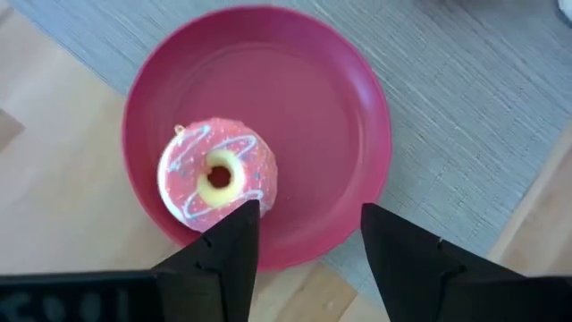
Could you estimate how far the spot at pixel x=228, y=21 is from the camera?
232 mm
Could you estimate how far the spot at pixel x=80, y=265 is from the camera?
220 mm
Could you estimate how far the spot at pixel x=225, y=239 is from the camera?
76 mm
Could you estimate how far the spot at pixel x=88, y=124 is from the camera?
231 mm
